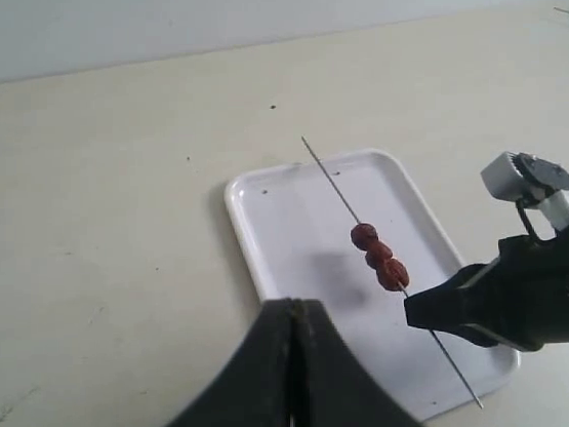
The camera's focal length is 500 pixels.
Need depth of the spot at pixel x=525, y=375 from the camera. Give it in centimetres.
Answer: I'd estimate 42.7 centimetres.
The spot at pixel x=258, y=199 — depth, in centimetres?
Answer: The camera is 49.3 centimetres from the spot at pixel x=258, y=199.
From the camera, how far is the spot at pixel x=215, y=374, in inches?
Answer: Its depth is about 15.4 inches.
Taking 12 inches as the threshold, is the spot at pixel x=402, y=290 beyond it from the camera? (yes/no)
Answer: yes
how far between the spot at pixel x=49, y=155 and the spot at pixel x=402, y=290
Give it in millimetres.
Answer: Roughly 355 millimetres.
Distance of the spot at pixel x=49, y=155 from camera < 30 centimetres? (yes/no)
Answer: no
